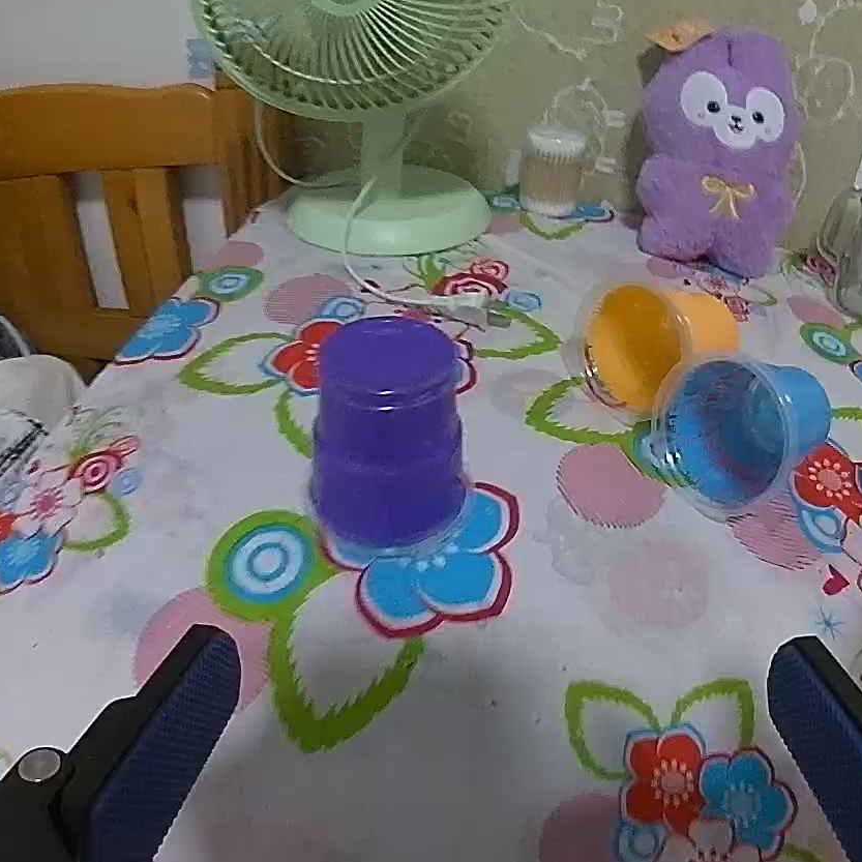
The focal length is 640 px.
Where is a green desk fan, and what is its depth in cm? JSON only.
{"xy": [360, 38], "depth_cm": 32.8}
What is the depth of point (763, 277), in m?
0.528
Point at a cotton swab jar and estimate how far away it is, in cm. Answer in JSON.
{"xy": [554, 170], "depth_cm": 53.7}
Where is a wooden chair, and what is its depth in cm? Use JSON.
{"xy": [20, 236], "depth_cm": 61.6}
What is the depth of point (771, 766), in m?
0.206
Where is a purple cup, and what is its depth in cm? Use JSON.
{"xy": [388, 442], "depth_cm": 23.3}
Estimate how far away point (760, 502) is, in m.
0.280
